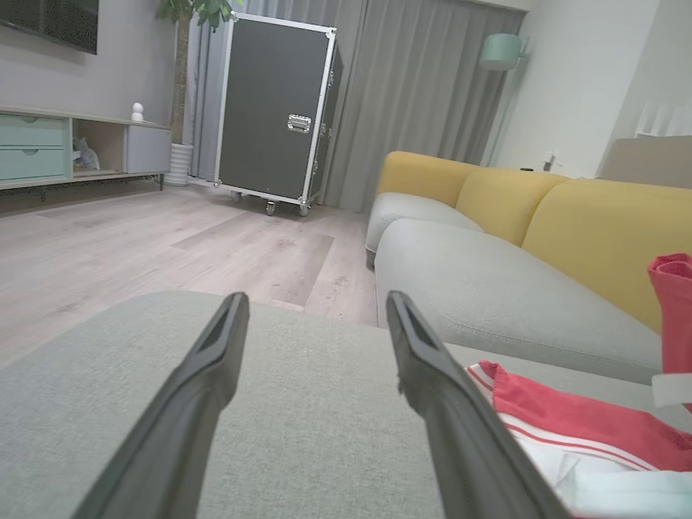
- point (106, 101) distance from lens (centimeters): 235.6
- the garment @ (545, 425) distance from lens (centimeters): 28.2
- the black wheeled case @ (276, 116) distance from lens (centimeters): 248.7
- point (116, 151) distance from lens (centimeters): 220.1
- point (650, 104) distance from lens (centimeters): 162.9
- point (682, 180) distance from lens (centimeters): 128.9
